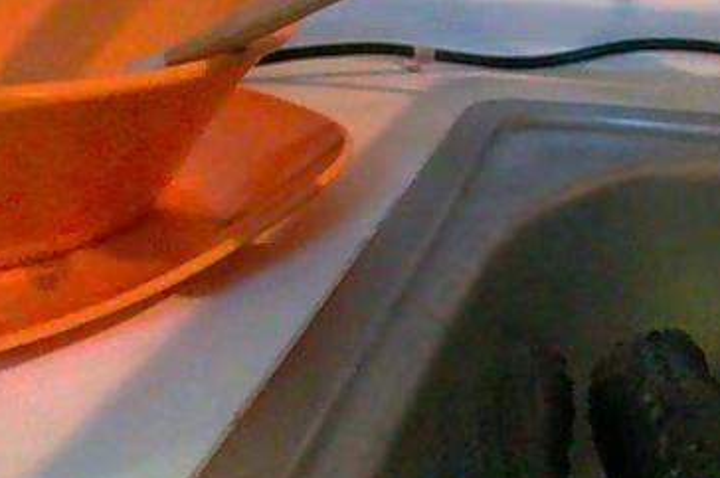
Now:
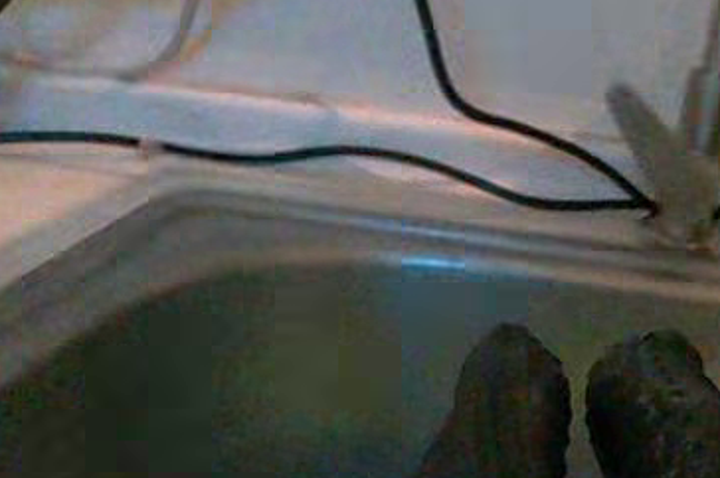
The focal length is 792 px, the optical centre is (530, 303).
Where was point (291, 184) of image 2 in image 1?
[592, 89]
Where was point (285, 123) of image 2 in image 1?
[569, 18]
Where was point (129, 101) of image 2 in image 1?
[392, 6]
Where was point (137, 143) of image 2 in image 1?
[410, 53]
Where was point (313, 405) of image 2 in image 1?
hidden
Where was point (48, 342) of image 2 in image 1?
[451, 292]
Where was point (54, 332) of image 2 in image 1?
[451, 280]
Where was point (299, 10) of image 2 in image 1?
out of view
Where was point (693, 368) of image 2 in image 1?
on the gripper
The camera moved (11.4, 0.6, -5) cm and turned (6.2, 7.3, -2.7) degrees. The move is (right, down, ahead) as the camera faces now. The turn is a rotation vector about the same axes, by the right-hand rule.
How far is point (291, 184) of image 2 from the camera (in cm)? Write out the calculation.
Same point in image 1: (592, 89)
Lens distortion: small
Without the rotation = (592, 89) rotated by (-6.2, -7.3, 2.7) degrees = (498, 180)
Shift in x = 498 - 291 = 207 px
Pixels from centre = 498 - 530 = -32 px
Depth = (focal length * move right - pixels from centre * move ahead) / shift = (792 * 11.4 - (-32) * (-5)) / 207 = (9028.8 - 160) / 207 = 8868.8 / 207 = 42.8 cm
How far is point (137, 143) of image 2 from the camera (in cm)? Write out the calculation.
Same point in image 1: (410, 53)
Lens distortion: small
Without the rotation = (410, 53) rotated by (-6.2, -7.3, 2.7) degrees = (319, 132)
Shift in x = 319 - 137 = 182 px
Pixels from centre = 319 - 530 = -211 px
Depth = (focal length * move right - pixels from centre * move ahead) / shift = (792 * 11.4 - (-211) * (-5)) / 182 = (9028.8 - 1055) / 182 = 7973.8 / 182 = 43.8 cm
